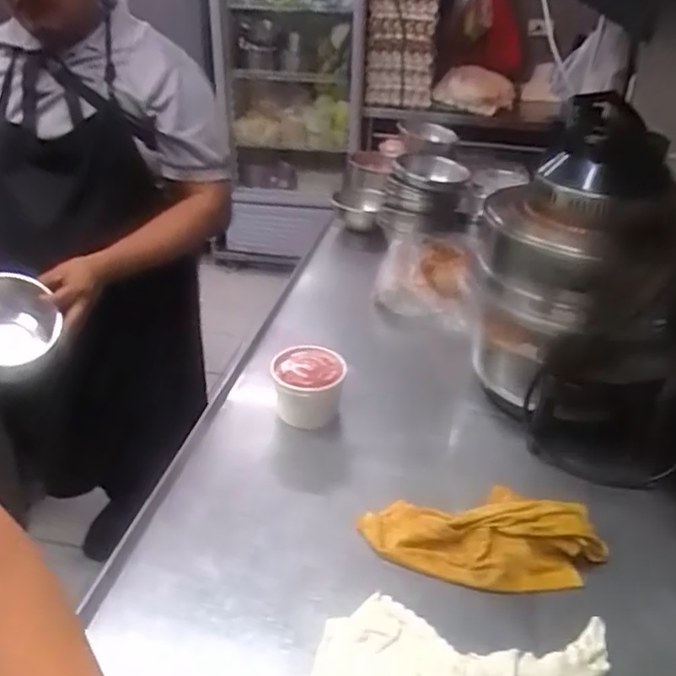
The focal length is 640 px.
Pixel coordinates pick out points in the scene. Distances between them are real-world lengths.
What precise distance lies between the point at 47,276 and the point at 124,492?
699 mm

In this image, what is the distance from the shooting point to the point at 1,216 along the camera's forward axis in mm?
1207

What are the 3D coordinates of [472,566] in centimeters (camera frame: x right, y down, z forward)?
(15.0, 25.5, 71.6)

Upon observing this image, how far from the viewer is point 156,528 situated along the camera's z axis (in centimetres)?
76.4

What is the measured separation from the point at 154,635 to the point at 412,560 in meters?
0.28

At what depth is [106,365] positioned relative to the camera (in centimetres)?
143.0

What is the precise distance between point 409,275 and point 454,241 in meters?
0.11

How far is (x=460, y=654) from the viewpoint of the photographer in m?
0.62

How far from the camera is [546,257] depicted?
2.771ft

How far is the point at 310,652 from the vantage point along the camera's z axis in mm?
632

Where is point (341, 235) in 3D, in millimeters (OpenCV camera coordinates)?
(9, -254, 1595)

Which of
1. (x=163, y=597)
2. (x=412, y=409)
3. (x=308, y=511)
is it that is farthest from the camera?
(x=412, y=409)

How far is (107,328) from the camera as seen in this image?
1382 millimetres

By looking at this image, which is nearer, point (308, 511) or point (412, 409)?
point (308, 511)

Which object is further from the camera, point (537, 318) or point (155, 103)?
point (155, 103)

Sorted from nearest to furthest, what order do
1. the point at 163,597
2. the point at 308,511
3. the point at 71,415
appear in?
the point at 163,597 → the point at 308,511 → the point at 71,415

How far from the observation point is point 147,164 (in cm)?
117.6

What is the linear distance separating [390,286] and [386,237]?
254mm

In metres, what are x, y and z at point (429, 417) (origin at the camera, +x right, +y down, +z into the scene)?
(0.151, 0.132, 1.062)

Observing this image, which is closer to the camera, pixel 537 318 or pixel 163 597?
pixel 163 597

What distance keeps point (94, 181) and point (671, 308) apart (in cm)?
97.5

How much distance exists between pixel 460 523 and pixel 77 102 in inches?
37.44

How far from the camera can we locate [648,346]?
2.710ft
